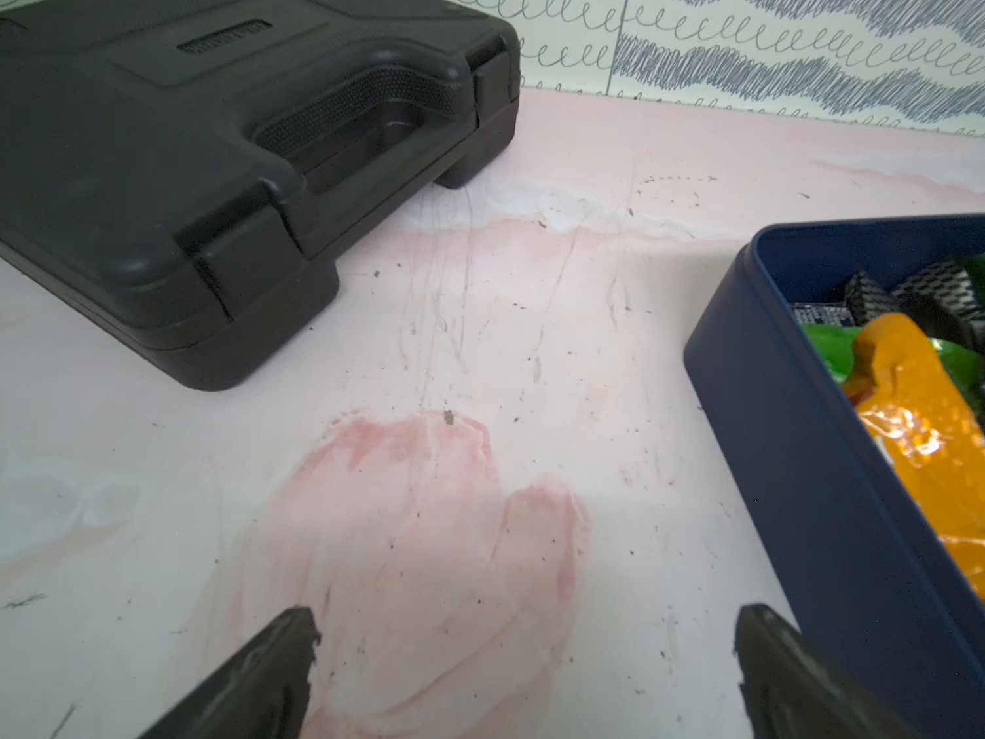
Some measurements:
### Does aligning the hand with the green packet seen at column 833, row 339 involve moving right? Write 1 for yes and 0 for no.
1

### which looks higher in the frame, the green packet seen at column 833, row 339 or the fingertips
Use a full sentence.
The green packet seen at column 833, row 339 is higher in the frame.

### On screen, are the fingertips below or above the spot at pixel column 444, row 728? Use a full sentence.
The fingertips appear above the spot at pixel column 444, row 728 in the image.

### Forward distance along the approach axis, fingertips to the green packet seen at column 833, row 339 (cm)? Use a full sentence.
Ignoring sideways offset, the green packet seen at column 833, row 339 is ahead of the fingertips along the approach axis by 9.5 cm.

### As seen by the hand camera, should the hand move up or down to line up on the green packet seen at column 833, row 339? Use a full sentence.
For the jaws to point directly at the green packet seen at column 833, row 339, the camera frame direction is up.

